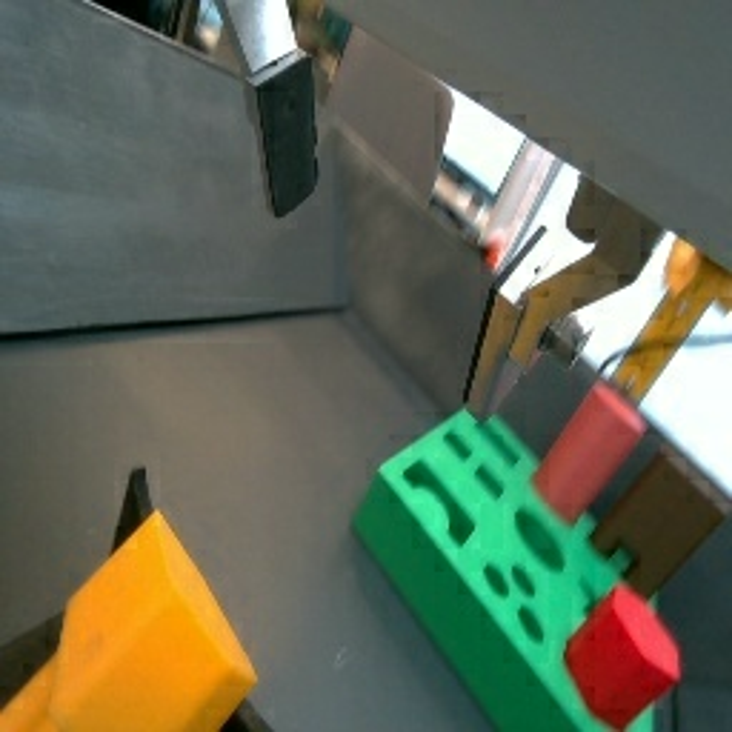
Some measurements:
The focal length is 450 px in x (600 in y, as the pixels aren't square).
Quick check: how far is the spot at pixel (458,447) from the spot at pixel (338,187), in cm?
34.9 cm.
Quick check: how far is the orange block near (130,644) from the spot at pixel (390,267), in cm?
52.2 cm.
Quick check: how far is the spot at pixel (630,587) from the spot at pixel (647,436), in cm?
12.4 cm.
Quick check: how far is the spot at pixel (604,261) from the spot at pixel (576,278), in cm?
0.7 cm.
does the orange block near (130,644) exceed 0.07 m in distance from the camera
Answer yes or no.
Yes.
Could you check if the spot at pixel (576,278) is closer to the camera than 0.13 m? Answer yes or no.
Yes.
